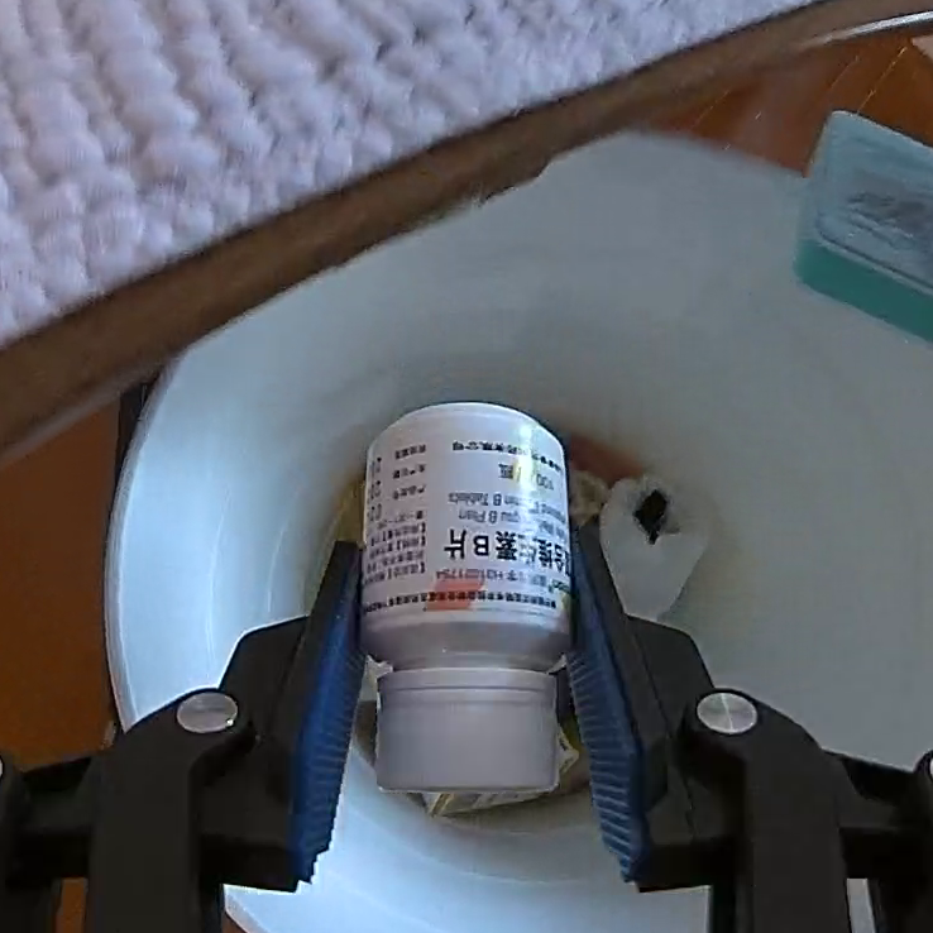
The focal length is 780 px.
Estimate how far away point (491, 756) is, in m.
0.095
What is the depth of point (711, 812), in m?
0.065
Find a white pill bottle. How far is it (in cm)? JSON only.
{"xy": [464, 534], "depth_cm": 9.9}
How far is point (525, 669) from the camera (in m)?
0.098
